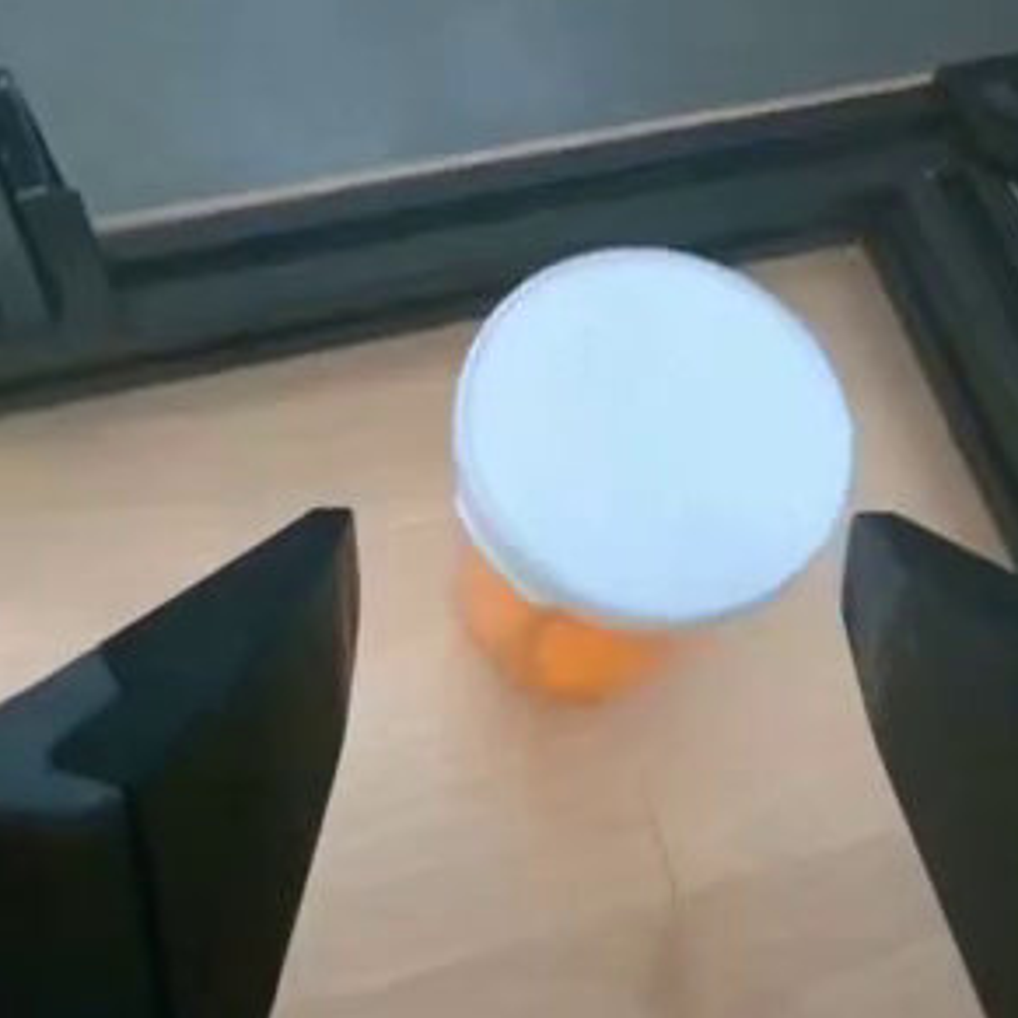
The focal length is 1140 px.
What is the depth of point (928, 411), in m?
0.205
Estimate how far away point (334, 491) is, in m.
0.192
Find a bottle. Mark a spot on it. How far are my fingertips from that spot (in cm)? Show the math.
Where the fingertips would meet: pixel (606, 582), depth ≈ 10.9 cm
Bottle: pixel (648, 446), depth ≈ 13.0 cm
Forward = object depth − fingertip depth = 13.0 − 10.9 = 2.1 cm
Right of the fingertips ≈ 0.7 cm
Down from the fingertips ≈ -1.2 cm
Straight-line distance = √(forward² + right² + down²) = √(2.1² + 0.7² + (-1.2)²) = 2.5 cm
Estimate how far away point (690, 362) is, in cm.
13.4
